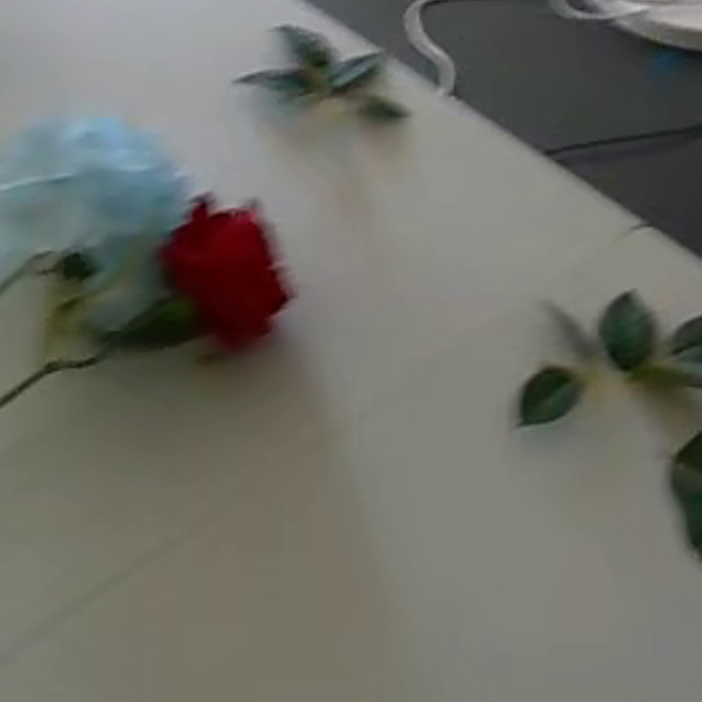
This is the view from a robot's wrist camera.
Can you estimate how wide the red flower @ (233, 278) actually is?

about 7.4 centimetres

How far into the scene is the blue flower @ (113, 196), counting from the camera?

about 58.5 centimetres

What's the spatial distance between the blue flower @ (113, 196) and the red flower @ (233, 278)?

about 8.3 centimetres

